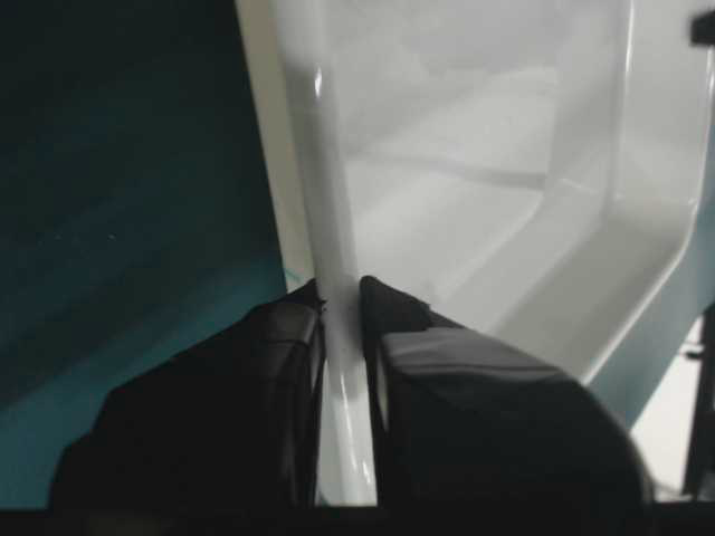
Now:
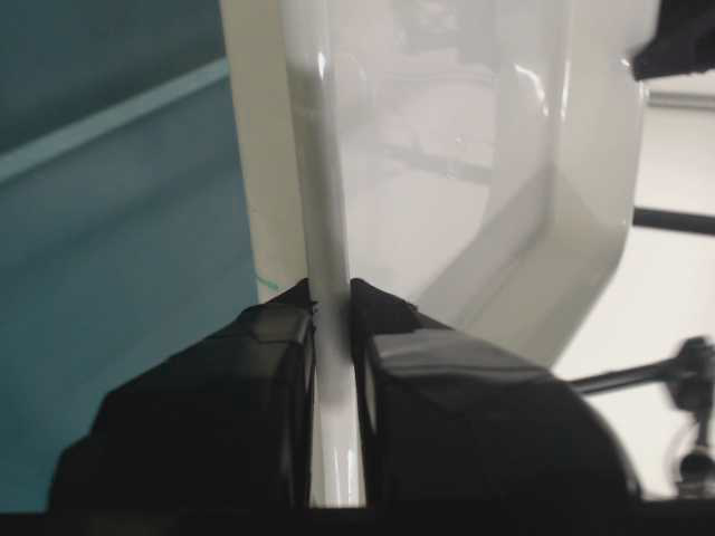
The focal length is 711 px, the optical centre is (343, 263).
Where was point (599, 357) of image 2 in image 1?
out of view
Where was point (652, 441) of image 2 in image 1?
out of view
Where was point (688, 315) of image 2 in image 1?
out of view
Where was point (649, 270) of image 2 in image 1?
out of view
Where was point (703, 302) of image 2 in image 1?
out of view
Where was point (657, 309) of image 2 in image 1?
out of view
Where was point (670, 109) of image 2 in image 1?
out of view
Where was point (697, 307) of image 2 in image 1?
out of view
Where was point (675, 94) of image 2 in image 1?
out of view
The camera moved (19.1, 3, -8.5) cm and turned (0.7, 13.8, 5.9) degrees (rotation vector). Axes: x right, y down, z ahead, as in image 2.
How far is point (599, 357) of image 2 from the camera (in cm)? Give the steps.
In image 1: out of view, so can't triangulate
Depth by eye ≈ 161.9 cm
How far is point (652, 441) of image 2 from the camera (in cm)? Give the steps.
In image 1: out of view, so can't triangulate
Depth by eye ≈ 145.4 cm
